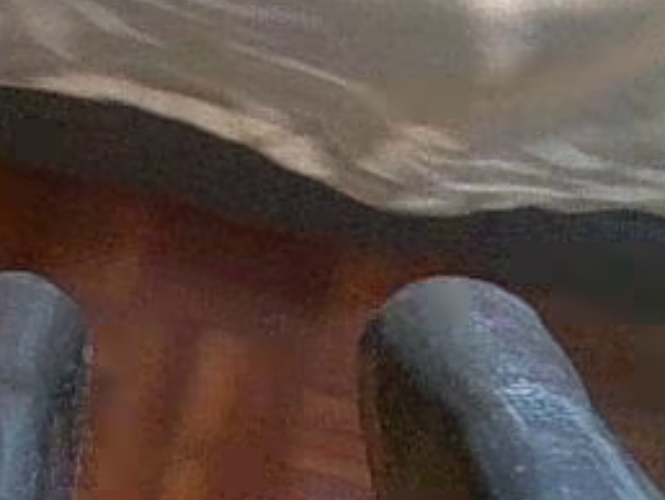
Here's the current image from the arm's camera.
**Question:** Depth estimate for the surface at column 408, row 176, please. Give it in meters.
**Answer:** 0.397 m.

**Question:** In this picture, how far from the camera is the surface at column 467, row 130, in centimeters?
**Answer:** 35.5 cm.

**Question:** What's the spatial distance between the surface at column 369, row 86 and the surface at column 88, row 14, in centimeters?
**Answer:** 9.2 cm.

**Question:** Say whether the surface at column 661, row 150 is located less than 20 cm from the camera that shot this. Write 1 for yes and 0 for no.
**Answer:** 0

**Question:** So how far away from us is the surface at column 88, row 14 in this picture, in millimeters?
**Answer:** 329 mm.

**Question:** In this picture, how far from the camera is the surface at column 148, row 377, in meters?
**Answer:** 0.678 m.

